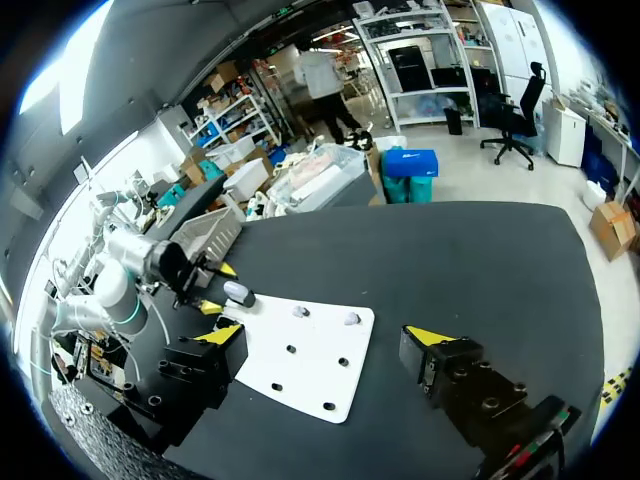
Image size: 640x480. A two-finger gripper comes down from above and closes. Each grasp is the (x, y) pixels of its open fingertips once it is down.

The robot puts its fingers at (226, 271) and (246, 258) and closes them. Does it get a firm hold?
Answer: No

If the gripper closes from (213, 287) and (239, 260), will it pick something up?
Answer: Yes

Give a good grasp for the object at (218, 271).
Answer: [[223, 283], [233, 264]]

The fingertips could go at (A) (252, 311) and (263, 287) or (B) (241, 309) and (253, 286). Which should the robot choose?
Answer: B

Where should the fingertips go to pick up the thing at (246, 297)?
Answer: [[236, 308], [247, 285]]

